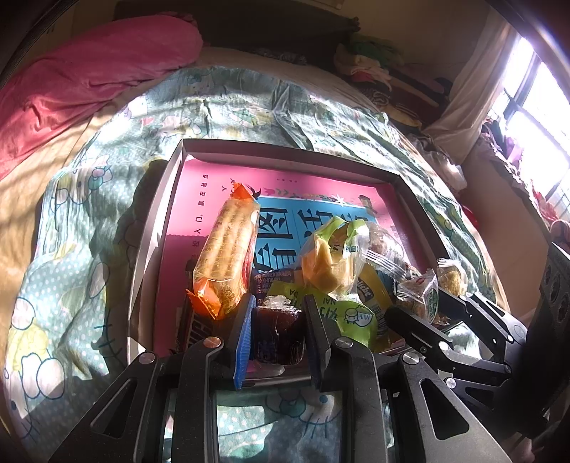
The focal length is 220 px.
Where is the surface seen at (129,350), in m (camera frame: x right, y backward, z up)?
(-0.080, -0.087, -0.057)

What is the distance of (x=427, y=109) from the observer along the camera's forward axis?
3.955 ft

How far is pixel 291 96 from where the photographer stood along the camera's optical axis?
0.428m

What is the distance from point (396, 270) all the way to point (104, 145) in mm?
391

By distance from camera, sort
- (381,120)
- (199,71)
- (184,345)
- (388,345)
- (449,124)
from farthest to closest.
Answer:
(449,124), (381,120), (199,71), (388,345), (184,345)

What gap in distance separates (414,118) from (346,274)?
179.9 cm

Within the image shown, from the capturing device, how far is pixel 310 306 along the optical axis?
106mm

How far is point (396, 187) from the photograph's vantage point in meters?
0.288

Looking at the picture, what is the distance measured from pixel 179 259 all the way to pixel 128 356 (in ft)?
0.286

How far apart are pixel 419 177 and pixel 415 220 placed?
0.815ft

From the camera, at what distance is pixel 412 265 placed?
0.222 m

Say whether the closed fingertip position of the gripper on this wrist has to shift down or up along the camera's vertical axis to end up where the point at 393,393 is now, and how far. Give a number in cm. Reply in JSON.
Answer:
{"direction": "down", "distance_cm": 2.1}

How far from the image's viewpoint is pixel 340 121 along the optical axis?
1.458 ft

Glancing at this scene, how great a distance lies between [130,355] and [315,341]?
0.096 meters

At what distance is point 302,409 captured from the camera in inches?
4.83

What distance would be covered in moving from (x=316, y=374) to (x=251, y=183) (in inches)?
7.87

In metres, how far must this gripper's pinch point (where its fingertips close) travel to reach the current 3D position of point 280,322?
0.024

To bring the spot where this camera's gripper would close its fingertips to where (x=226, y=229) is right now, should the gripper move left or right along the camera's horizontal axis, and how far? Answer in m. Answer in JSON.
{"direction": "left", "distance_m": 0.031}

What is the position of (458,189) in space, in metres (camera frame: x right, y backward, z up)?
(1.137, -1.035, 0.348)

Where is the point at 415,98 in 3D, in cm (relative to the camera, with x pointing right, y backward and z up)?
(104.1, -118.4, 112.3)

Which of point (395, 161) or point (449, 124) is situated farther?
point (449, 124)

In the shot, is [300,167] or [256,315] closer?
[256,315]

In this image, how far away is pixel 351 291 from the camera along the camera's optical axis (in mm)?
135

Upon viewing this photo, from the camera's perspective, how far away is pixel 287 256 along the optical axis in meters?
0.187

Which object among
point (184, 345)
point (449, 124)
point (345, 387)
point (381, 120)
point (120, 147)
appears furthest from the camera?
point (449, 124)

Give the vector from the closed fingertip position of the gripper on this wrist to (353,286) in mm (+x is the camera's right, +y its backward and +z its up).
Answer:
(48, -7, 7)

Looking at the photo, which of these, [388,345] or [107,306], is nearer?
[107,306]
